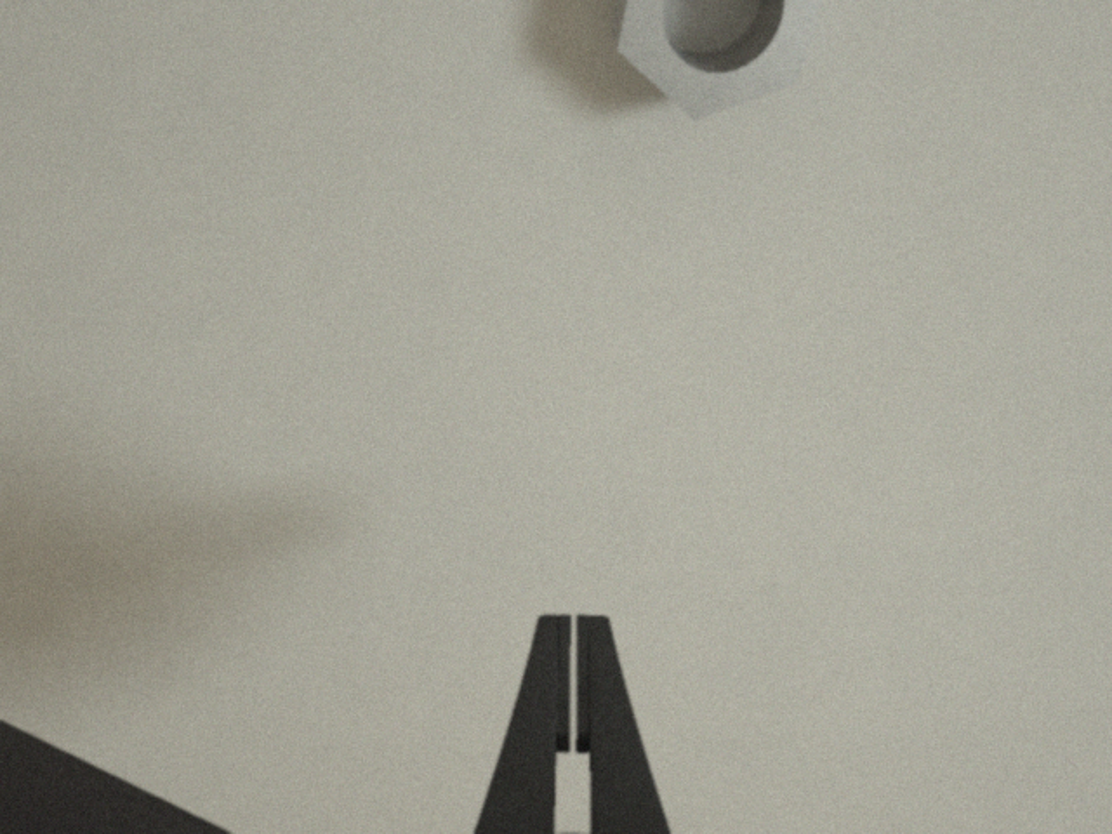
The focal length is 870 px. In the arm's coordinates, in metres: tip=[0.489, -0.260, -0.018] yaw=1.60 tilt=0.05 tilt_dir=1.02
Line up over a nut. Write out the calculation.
Nut: pixel (725, 68)
Spot straight below the gripper: (564, 444)
Gap right in the picture ≈ 0.028 m
Gap up in the picture ≈ 0.090 m
Picture right, in the arm's axes = (cos(yaw), sin(yaw)) = (cos(1.60), sin(1.60)) = (-0.029, 1.000)
Picture up, in the arm's axes = (-sin(yaw), cos(yaw)) = (-1.000, -0.029)
Move = gap right * picture right + gap up * picture up = 0.028 * (-0.029, 1.000) + 0.090 * (-1.000, -0.029) = (-0.091, 0.025) m
Goal = tip + move = (0.489, -0.260) + (-0.091, 0.025) = (0.398, -0.235) m
Distance to move = sqrt((-0.091)^2 + 0.025^2) = 0.094 m
Lined up already (within 0.02 m)? 0.094 >= 0.02, so no
